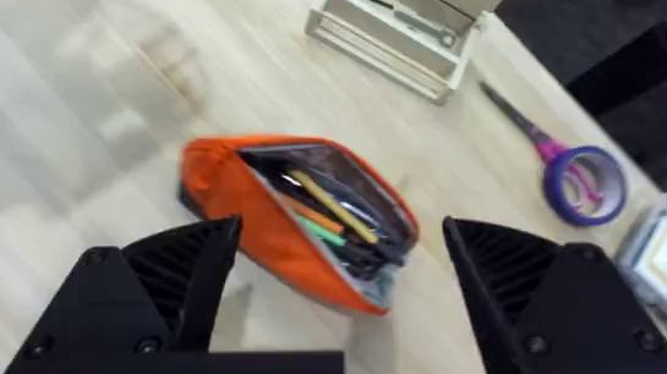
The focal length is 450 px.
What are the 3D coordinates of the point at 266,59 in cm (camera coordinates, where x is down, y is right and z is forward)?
(-14.3, -7.5, 50.1)

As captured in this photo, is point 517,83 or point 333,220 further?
point 517,83

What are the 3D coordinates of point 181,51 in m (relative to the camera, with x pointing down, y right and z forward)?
(-0.144, -0.161, 0.477)

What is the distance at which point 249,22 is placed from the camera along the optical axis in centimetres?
50.8

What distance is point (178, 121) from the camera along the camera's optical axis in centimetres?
45.6

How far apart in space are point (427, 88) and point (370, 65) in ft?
0.245

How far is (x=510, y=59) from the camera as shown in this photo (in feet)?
1.951

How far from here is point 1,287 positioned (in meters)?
0.379

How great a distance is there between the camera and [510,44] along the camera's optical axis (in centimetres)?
60.1

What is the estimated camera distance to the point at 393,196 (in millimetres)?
390

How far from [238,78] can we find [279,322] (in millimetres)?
259

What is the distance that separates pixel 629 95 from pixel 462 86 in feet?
3.751

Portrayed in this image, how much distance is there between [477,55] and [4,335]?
0.585m

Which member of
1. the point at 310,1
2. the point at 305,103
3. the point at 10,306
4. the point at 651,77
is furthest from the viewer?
the point at 651,77

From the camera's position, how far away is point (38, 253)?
393mm

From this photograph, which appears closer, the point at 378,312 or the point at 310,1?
the point at 378,312

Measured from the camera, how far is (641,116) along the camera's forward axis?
1.915m

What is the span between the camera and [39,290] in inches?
15.17

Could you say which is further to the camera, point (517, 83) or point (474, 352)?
point (517, 83)

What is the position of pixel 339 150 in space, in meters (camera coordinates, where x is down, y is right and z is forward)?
(-0.031, 0.005, 0.386)

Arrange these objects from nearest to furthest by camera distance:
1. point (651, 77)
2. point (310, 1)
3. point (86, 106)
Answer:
point (86, 106) < point (310, 1) < point (651, 77)

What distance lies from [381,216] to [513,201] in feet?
0.648

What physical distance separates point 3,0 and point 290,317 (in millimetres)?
420
